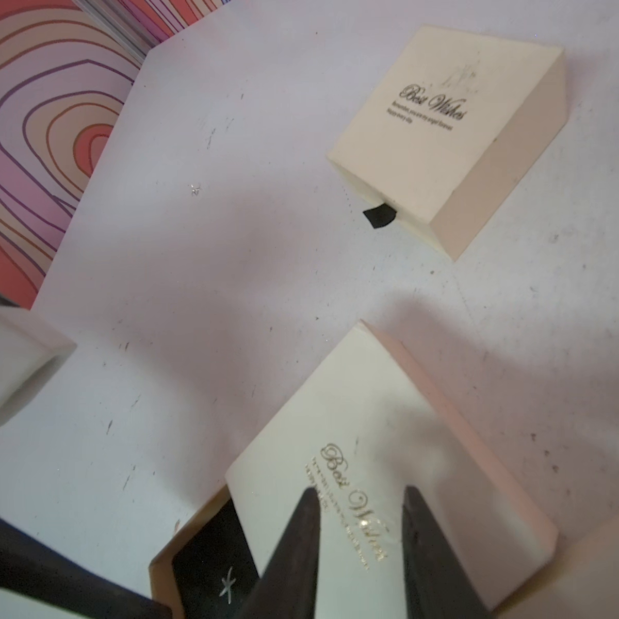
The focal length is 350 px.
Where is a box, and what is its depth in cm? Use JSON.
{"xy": [462, 114], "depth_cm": 14.9}
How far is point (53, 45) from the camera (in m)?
0.52
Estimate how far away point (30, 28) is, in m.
0.49
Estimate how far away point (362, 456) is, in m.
0.12
